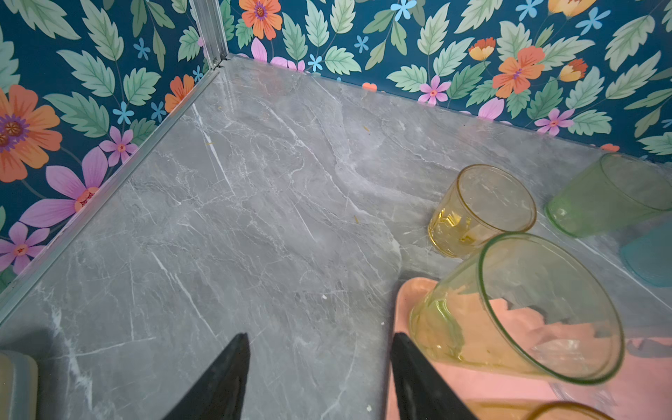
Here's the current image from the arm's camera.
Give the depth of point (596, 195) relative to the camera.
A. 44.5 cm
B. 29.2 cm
B
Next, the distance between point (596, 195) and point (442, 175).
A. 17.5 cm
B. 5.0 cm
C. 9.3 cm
A
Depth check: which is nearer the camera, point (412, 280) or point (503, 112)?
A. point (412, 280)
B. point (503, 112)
A
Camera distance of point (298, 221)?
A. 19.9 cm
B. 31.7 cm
B
